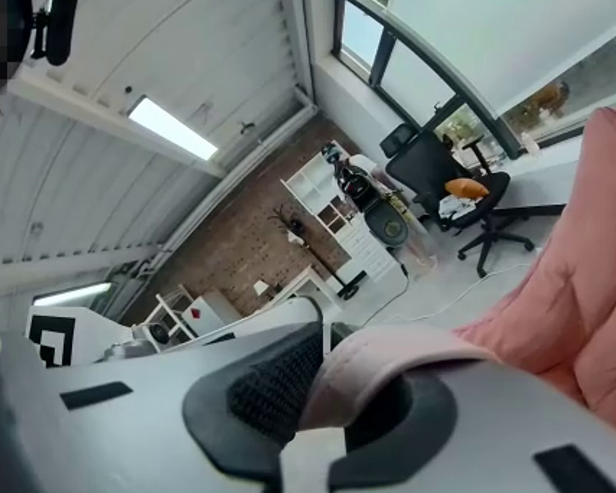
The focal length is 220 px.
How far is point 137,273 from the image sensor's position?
3.498m

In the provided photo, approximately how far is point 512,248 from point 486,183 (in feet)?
1.723

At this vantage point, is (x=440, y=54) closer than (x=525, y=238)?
No

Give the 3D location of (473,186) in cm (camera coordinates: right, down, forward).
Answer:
(105.0, -35.8, 113.2)

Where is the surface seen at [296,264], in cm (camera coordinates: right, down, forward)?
(-19.1, 30.0, 362.2)

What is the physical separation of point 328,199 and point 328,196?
4.4 cm

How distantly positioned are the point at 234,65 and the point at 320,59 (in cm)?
110.4

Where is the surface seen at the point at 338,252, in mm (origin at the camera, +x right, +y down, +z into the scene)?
(483, 110, 3494)

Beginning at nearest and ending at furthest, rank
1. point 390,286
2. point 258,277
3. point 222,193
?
1. point 390,286
2. point 222,193
3. point 258,277

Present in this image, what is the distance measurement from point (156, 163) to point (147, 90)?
3.364 ft

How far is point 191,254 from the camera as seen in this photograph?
381.1 cm

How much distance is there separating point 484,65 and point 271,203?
10.582ft

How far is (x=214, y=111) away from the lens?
2230mm

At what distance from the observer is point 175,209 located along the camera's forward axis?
11.132 ft

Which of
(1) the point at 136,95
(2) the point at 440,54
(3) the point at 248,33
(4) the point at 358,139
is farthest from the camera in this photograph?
(4) the point at 358,139

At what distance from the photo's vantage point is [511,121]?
1113 mm

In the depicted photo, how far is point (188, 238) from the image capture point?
12.393 feet

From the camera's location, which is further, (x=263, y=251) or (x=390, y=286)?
(x=263, y=251)

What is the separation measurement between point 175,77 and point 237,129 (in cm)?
137.8

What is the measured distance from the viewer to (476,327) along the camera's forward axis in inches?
17.53

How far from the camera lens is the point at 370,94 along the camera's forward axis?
2166 mm

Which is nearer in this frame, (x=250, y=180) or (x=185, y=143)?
(x=185, y=143)

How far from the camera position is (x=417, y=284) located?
206.9 cm
